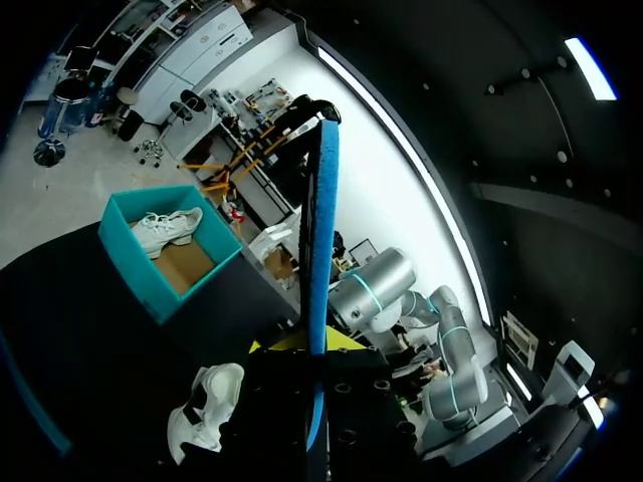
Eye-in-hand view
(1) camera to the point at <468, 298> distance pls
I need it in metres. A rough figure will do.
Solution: About 3.5 meters
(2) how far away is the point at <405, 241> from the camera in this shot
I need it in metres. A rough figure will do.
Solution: About 3.2 meters
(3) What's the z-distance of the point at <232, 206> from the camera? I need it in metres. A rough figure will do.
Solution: About 2.1 meters
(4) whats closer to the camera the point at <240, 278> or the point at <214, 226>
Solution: The point at <214, 226>
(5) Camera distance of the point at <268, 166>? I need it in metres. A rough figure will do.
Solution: About 2.6 meters
